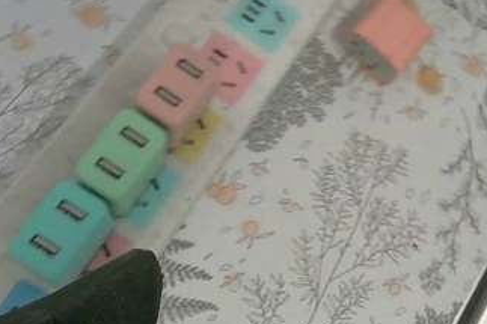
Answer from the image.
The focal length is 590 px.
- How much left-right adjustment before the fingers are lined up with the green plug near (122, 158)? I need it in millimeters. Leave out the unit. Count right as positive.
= -94
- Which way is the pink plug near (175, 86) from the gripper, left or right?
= left
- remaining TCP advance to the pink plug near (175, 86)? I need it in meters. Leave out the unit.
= 0.133
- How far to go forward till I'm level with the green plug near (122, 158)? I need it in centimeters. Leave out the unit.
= 9.7
